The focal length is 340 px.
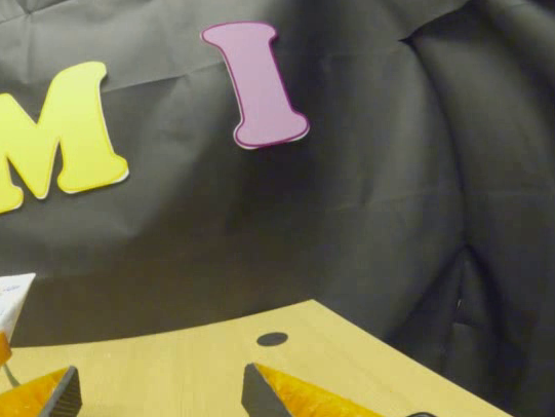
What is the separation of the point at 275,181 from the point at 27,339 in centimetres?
63.8

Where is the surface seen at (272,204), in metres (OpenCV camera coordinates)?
(-0.009, -0.008, 0.624)

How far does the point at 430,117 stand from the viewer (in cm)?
67.9

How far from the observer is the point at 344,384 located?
34.4 cm

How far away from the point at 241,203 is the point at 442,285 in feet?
1.696

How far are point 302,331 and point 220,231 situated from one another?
0.829 feet

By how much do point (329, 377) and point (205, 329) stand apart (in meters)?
0.300

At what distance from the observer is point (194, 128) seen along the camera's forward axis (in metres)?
0.586

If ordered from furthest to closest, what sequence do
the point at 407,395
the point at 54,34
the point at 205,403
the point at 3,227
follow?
the point at 54,34
the point at 3,227
the point at 205,403
the point at 407,395

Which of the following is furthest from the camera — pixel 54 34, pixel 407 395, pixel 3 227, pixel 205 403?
pixel 54 34

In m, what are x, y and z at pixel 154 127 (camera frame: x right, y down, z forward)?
(-0.224, -0.178, 0.580)

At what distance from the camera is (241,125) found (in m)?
0.593

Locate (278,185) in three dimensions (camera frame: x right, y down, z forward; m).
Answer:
(0.003, -0.049, 0.623)

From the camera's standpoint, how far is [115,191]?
1.834 ft

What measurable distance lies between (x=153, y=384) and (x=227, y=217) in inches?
13.90

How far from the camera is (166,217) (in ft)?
1.884

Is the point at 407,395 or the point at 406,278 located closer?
the point at 407,395

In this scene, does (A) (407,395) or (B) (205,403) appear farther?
(B) (205,403)

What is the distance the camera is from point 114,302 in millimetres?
552

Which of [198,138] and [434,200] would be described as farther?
[434,200]

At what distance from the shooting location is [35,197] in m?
0.526

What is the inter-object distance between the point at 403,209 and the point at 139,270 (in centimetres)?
55.5

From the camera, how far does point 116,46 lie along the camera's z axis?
0.585 meters
